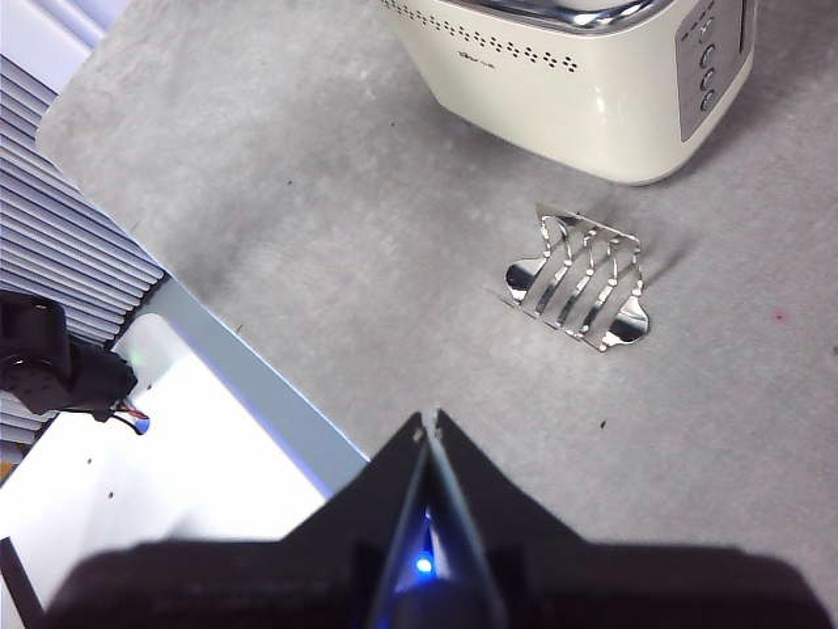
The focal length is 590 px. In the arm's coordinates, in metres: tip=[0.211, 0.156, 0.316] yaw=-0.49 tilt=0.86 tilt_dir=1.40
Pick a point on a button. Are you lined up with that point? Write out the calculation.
Button: pixel (705, 33)
Spot straight below the gripper: (590, 545)
Gap right in the picture ≈ 0.104 m
Gap up in the picture ≈ 0.254 m
Picture right, in the arm's axes = (cos(yaw), sin(yaw)) = (cos(-0.49), sin(-0.49)) = (0.882, -0.471)
Picture up, in the arm's axes = (-sin(yaw), cos(yaw)) = (0.471, 0.882)
Move = gap right * picture right + gap up * picture up = 0.104 * (0.882, -0.471) + 0.254 * (0.471, 0.882) = (0.211, 0.175) m
Goal = tip + move = (0.211, 0.156) + (0.211, 0.175) = (0.422, 0.331) m
Length of the move = sqrt(0.211^2 + 0.175^2) = 0.274 m
Lined up (within 0.02 m)? 0.274 >= 0.02, so no
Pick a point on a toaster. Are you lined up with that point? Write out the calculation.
Toaster: pixel (609, 88)
Spot straight below the gripper: (590, 545)
Gap right in the picture ≈ 0.050 m
Gap up in the picture ≈ 0.233 m
Picture right, in the arm's axes = (cos(yaw), sin(yaw)) = (cos(-0.49), sin(-0.49)) = (0.882, -0.471)
Picture up, in the arm's axes = (-sin(yaw), cos(yaw)) = (0.471, 0.882)
Move = gap right * picture right + gap up * picture up = 0.050 * (0.882, -0.471) + 0.233 * (0.471, 0.882) = (0.154, 0.182) m
Goal = tip + move = (0.211, 0.156) + (0.154, 0.182) = (0.365, 0.338) m
Length of the move = sqrt(0.154^2 + 0.182^2) = 0.238 m
Lined up (within 0.02 m)? 0.238 >= 0.02, so no
